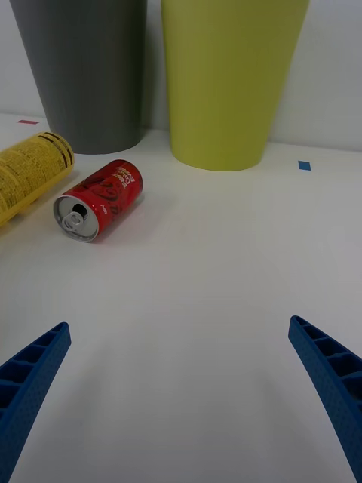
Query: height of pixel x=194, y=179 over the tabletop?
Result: 0.0in.
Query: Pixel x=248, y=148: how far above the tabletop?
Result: 1.4in.
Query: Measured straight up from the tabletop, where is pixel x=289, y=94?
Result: 3.5in.
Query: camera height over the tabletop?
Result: 7.5in.
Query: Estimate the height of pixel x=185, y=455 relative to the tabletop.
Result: 0.0in.
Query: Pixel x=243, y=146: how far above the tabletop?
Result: 1.5in.
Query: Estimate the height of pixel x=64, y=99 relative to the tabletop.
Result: 3.5in.
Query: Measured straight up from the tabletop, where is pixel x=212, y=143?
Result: 1.7in.
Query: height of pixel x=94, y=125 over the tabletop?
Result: 2.0in.
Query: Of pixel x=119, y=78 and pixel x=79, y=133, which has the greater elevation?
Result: Pixel x=119, y=78.
